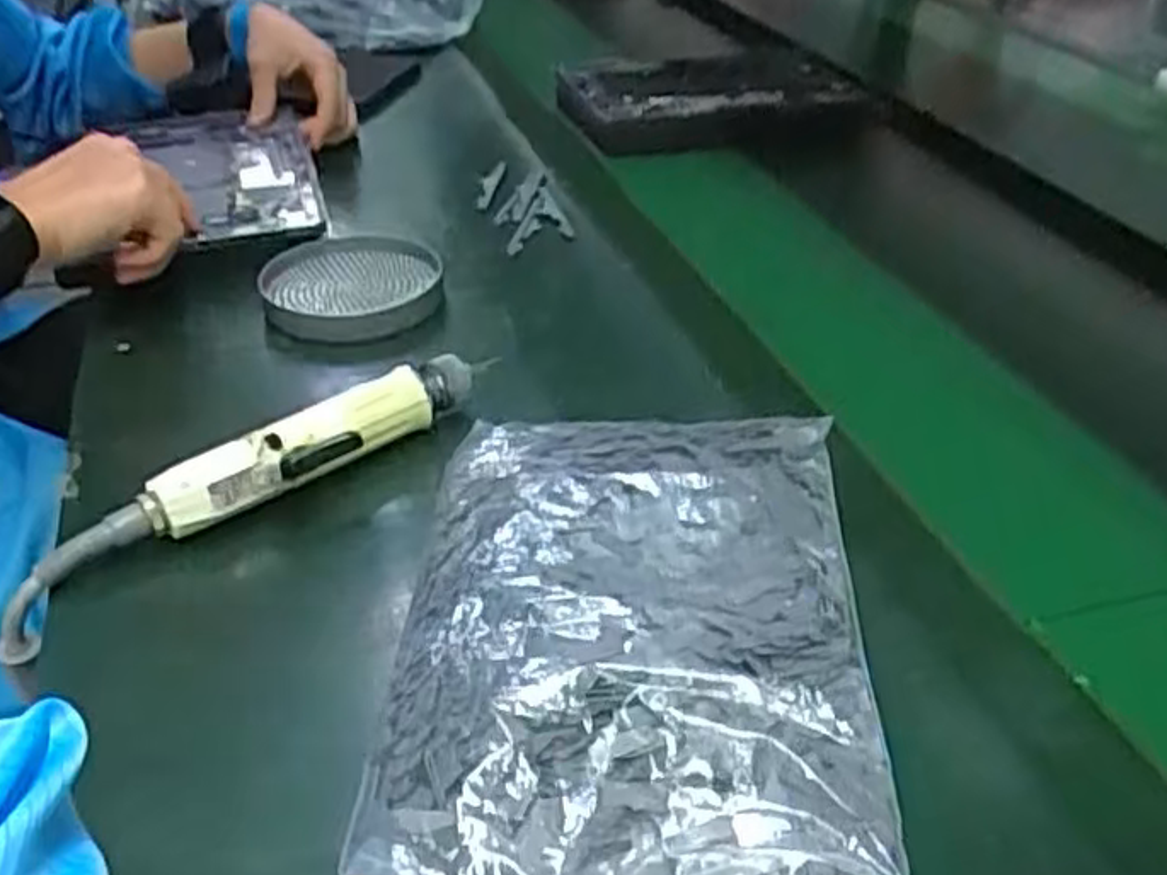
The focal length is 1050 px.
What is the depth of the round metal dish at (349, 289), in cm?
68.0
